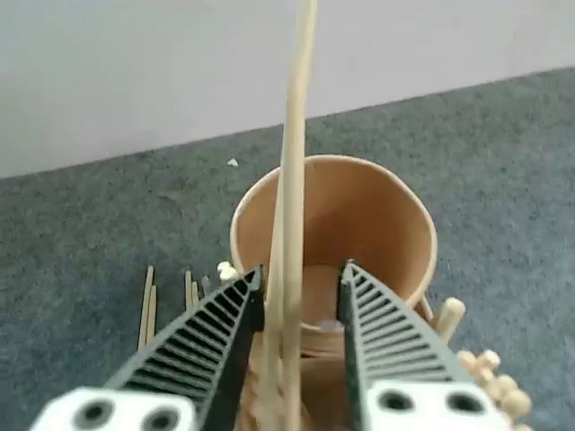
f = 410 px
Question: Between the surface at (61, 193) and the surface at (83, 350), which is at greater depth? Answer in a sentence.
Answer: That's the surface at (61, 193).

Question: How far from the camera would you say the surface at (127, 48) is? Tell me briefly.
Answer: Looks like 15.9 inches.

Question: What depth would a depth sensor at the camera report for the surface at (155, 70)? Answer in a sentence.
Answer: The depth is 16.9 inches.

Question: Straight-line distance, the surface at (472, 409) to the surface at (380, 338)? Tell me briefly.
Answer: About 0.9 inches apart.

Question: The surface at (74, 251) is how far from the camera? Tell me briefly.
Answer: Around 14.8 inches.

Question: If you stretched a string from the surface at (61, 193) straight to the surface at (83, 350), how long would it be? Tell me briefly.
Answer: Best guess: 7.0 inches.

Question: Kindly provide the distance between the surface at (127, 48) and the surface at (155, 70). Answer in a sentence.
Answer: That's roughly 1.4 inches.

